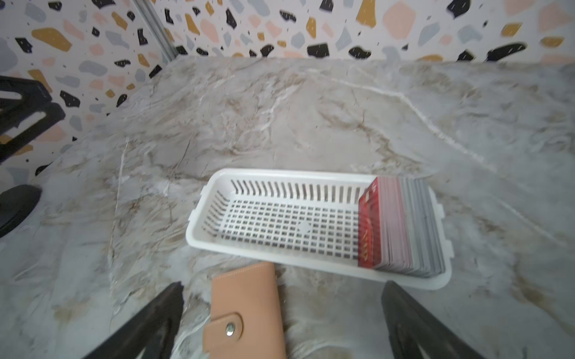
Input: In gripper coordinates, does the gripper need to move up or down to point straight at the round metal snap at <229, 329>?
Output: It's down.
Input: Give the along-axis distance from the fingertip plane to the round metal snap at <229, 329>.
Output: About 5.2 centimetres along the axis.
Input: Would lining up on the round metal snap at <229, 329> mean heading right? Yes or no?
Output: no
